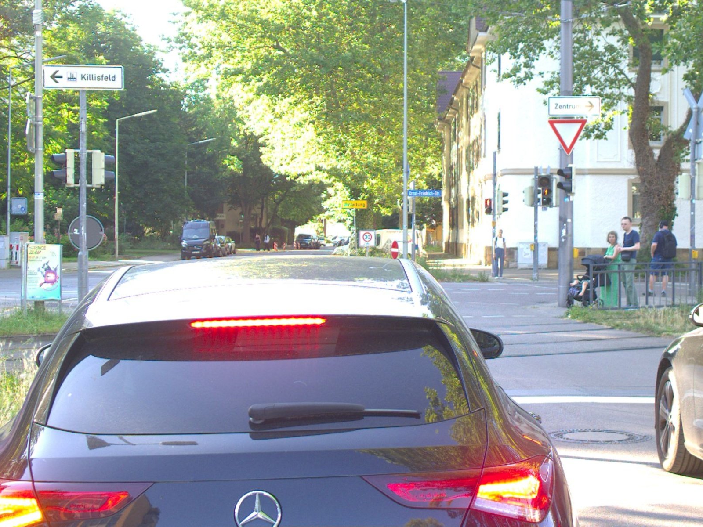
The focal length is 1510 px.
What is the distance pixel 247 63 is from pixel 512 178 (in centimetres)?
1423

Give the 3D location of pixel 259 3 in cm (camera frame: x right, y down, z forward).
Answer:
(-395, -1106, 6446)

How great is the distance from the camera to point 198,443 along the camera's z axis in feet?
12.2

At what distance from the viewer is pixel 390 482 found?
3.66 metres

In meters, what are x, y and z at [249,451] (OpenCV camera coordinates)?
(-0.26, 0.47, 3.79)

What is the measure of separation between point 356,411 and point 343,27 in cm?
5827

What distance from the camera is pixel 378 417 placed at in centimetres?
376

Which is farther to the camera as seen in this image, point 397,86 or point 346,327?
point 397,86

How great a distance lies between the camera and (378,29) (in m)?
66.6

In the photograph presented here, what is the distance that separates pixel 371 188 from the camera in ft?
222

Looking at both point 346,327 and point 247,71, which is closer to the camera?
point 346,327

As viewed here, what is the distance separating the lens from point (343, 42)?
6251cm

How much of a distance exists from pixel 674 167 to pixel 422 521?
4443 centimetres

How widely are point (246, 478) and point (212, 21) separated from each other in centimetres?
6197

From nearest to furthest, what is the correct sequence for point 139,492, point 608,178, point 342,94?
point 139,492 → point 608,178 → point 342,94

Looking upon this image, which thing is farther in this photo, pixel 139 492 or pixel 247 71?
pixel 247 71

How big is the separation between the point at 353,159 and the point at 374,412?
65.0 meters

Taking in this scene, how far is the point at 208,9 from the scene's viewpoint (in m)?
66.3

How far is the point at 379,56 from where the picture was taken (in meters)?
62.6

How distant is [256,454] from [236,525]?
10.5 inches

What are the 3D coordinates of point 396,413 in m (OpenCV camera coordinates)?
(0.12, 0.38, 3.88)

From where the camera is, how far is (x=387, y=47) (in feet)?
206

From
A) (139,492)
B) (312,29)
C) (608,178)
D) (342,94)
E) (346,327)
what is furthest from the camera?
(342,94)
